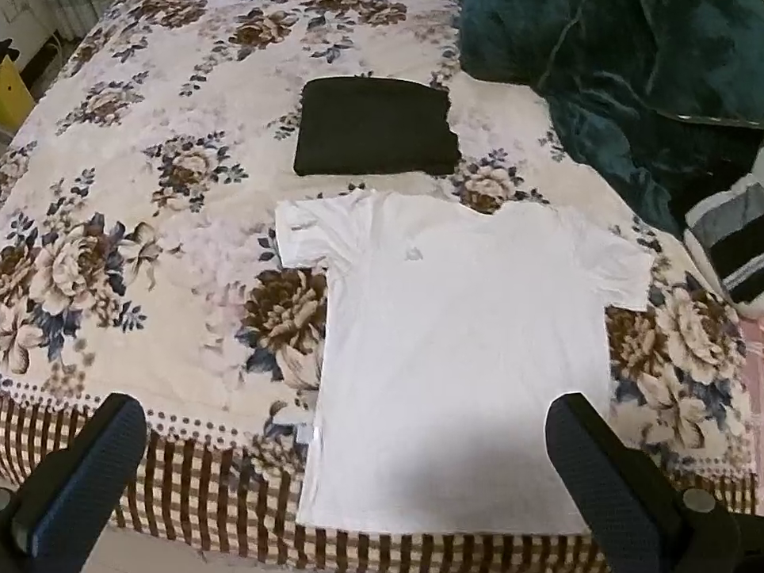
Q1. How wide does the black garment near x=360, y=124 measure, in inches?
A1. 10.8 inches.

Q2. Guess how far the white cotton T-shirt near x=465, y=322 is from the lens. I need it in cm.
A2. 69.0 centimetres.

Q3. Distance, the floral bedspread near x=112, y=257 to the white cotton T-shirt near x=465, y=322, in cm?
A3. 58.6 centimetres.

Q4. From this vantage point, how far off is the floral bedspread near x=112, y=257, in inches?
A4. 30.1 inches.

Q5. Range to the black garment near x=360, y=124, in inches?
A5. 34.0 inches.

